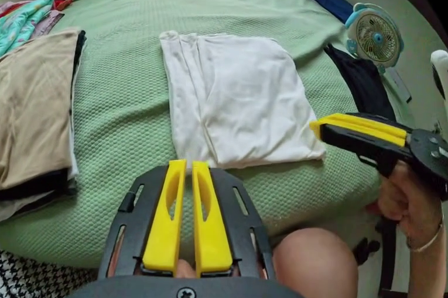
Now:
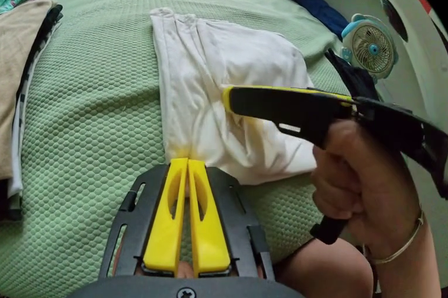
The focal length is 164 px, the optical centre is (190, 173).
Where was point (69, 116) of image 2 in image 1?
[108, 125]
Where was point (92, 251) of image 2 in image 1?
hidden
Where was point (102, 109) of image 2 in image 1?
[131, 119]
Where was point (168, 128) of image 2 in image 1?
[176, 131]
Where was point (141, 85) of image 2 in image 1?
[156, 100]
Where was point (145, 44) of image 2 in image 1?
[158, 66]
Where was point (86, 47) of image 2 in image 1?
[113, 71]
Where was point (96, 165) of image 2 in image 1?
[129, 157]
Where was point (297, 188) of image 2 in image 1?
[277, 171]
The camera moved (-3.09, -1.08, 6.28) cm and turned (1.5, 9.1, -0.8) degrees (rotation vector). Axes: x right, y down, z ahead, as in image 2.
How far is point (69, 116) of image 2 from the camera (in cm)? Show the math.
In image 1: (108, 125)
Lens distortion: too large to triangulate
Depth by eye ≈ 12.2 cm
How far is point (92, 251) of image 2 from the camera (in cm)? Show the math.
In image 1: hidden, so can't triangulate
Depth by eye ≈ 11.1 cm
